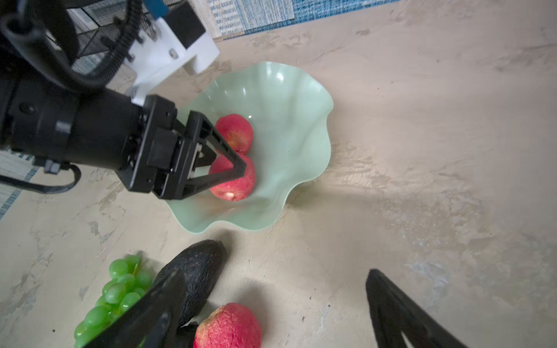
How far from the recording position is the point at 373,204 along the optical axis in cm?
21.3

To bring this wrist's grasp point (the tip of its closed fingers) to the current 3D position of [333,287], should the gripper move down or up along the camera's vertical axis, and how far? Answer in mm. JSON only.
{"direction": "down", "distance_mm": 55}

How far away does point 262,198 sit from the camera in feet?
0.82

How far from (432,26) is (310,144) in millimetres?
285

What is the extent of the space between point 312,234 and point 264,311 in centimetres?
8.8

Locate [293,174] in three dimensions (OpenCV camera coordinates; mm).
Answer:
(22, 3, 241)

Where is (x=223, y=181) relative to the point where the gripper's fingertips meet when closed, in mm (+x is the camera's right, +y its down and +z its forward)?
(-52, -41, 105)

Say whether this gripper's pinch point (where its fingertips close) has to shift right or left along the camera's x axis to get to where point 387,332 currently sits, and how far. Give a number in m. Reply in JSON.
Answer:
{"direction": "right", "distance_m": 0.047}

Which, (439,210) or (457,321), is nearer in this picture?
(457,321)

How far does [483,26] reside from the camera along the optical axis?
0.27 meters

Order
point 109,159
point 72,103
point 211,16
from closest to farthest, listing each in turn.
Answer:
point 72,103 → point 109,159 → point 211,16

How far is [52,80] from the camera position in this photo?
0.10 meters

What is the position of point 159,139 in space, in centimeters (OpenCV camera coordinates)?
(-8.4, -2.1, 14.2)

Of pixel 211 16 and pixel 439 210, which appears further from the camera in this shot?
pixel 211 16

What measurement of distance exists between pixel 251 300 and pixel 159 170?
6.10 inches

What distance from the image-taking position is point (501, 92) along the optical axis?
225mm

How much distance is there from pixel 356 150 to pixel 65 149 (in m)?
0.27

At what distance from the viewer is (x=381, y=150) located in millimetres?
237

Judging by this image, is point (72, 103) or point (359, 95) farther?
point (359, 95)

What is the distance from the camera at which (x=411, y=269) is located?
0.586 ft

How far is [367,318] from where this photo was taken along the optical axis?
0.17 metres

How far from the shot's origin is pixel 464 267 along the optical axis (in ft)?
0.55

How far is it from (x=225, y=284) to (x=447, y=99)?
33.9cm

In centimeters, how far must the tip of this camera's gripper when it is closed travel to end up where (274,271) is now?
13.0

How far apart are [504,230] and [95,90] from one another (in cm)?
33.4

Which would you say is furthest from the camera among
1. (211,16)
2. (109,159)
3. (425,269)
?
(211,16)

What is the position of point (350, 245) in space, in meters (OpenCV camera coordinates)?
(0.078, 0.071, 0.202)
